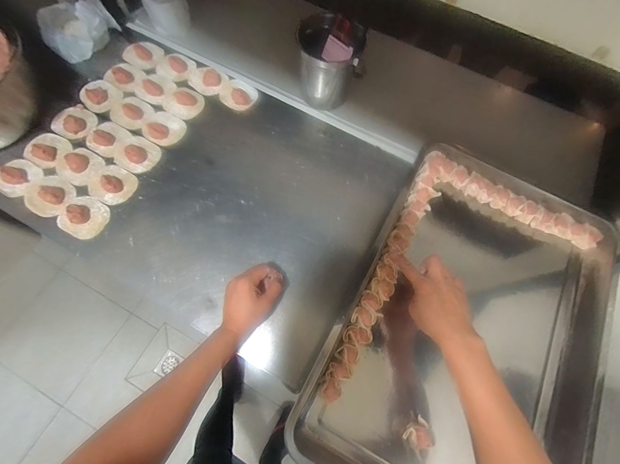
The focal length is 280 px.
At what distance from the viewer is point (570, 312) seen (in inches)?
19.48

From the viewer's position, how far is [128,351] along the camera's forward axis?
120.6 centimetres

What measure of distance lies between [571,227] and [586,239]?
0.035 m

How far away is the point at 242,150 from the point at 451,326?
48.3 cm

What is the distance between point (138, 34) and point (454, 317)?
92.0cm

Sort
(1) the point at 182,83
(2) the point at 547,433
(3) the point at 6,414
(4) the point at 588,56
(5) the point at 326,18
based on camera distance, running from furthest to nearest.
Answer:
(3) the point at 6,414, (1) the point at 182,83, (5) the point at 326,18, (2) the point at 547,433, (4) the point at 588,56

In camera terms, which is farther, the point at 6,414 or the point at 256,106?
the point at 6,414

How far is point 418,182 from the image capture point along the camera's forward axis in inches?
21.24

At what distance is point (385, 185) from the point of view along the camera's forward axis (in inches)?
22.24

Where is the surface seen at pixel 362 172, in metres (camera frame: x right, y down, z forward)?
(0.108, -0.121, 0.578)

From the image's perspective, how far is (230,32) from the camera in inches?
27.70

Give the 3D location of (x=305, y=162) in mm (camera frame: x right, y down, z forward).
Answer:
(-10, -142, 577)

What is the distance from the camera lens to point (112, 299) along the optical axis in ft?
4.010

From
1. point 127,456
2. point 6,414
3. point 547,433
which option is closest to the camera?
point 127,456

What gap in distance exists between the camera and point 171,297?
475mm

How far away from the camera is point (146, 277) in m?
0.482

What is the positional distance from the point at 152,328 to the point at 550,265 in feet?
4.659

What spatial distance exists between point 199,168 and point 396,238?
0.400 m

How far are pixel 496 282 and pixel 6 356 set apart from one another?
6.291 feet

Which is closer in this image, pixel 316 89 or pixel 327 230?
pixel 327 230

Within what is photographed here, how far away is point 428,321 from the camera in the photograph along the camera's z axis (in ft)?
1.272

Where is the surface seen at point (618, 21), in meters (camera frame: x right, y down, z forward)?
(0.348, -0.238, 0.320)

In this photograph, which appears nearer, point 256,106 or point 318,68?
point 318,68
